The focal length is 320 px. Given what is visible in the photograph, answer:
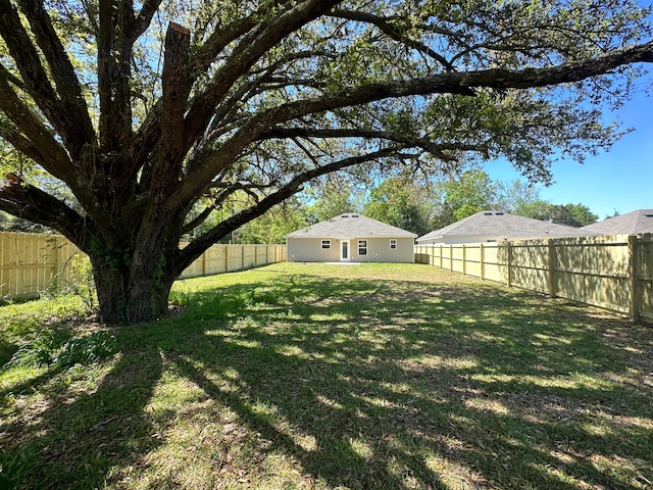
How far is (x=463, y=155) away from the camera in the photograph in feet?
26.4

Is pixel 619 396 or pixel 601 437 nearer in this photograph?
pixel 601 437

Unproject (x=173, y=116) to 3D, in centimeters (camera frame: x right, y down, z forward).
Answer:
(-199, -167, 420)

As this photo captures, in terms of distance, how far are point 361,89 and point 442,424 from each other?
12.7 ft

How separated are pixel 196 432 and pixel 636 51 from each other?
6077 millimetres

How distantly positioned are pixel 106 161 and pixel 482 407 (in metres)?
6.11

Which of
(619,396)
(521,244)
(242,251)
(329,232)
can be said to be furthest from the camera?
(329,232)

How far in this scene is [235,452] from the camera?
220cm

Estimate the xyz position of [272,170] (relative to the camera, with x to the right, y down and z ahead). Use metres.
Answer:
(-1.66, -2.29, 9.98)

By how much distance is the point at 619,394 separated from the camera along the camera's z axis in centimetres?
304

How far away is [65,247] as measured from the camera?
974 cm

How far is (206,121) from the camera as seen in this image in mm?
4660

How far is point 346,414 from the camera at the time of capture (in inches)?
105

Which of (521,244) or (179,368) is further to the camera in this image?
(521,244)

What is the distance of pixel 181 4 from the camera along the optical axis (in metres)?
5.98

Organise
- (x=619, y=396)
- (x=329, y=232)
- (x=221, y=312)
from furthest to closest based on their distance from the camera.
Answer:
(x=329, y=232), (x=221, y=312), (x=619, y=396)

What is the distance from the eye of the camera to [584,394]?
305cm

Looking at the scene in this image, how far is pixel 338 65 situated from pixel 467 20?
2.36 metres

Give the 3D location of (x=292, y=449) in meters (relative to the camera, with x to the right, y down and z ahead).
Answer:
(-0.24, 1.42, 2.23)

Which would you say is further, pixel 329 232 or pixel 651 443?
pixel 329 232

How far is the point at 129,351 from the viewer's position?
13.5 ft

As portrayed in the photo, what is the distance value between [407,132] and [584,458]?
537cm

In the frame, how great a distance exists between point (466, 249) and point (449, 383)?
42.6 feet
